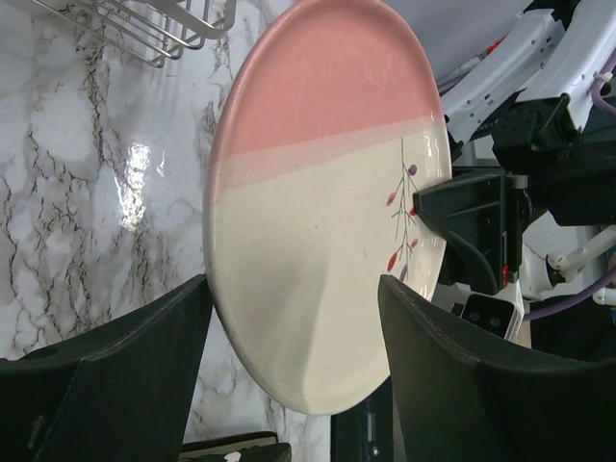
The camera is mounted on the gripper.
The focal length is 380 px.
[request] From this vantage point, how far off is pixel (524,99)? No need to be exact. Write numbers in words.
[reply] Forty centimetres.
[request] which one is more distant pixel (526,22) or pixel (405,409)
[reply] Pixel (526,22).
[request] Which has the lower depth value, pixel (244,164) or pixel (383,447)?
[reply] Pixel (244,164).
